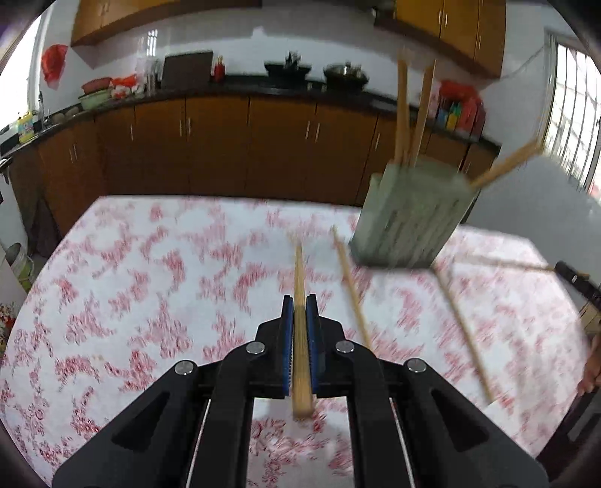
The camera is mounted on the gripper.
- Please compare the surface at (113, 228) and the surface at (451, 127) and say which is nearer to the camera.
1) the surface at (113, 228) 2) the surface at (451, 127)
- 1) the surface at (113, 228)
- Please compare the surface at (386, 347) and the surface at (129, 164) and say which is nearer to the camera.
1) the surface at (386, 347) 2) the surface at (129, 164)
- 1) the surface at (386, 347)
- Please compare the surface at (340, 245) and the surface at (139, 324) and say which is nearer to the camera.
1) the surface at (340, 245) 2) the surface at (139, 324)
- 2) the surface at (139, 324)
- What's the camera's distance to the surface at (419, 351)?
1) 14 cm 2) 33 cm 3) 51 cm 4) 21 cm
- 4) 21 cm
